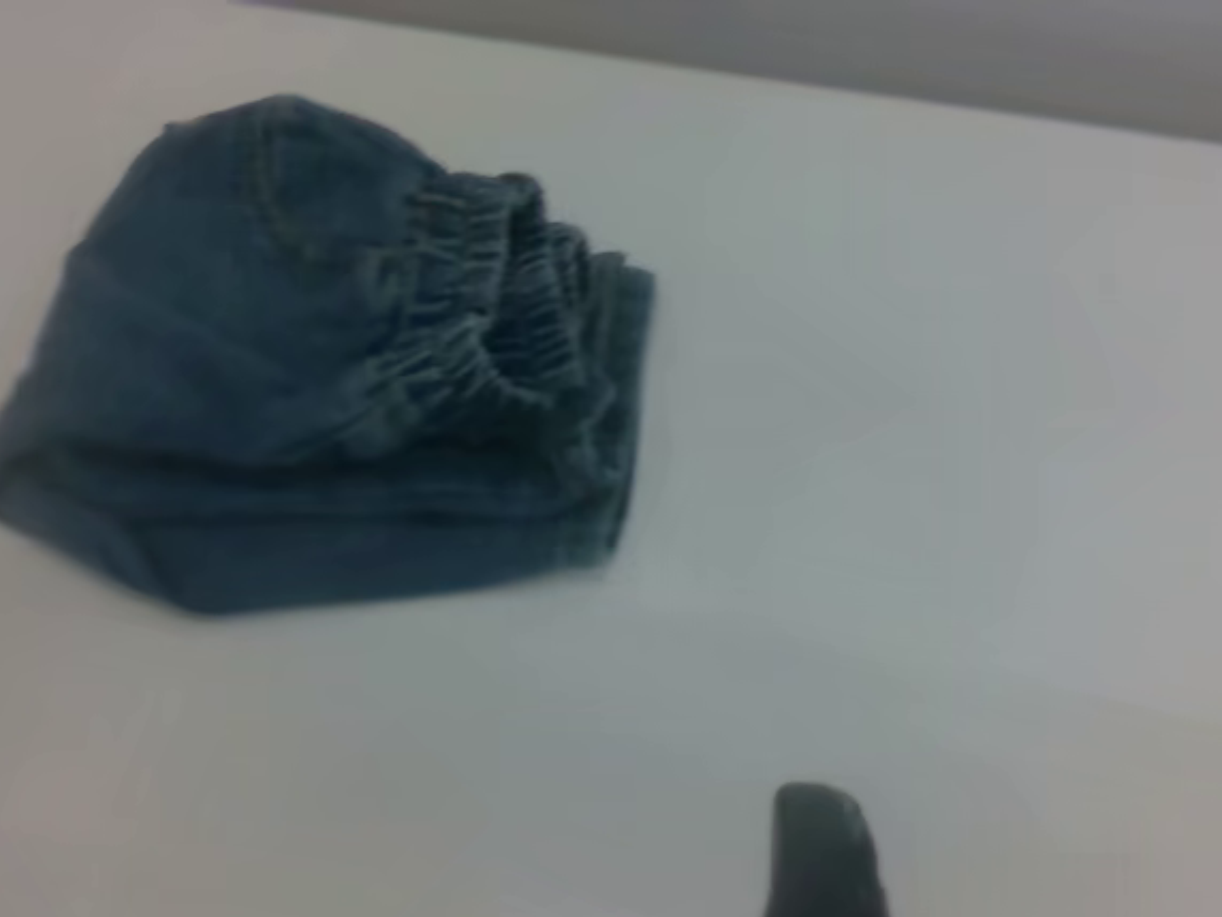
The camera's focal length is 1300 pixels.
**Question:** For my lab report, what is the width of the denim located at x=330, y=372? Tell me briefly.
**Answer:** About 26.3 centimeters, judging by the image.

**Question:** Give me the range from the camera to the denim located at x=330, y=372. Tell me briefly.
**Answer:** Close to 52.7 centimeters.

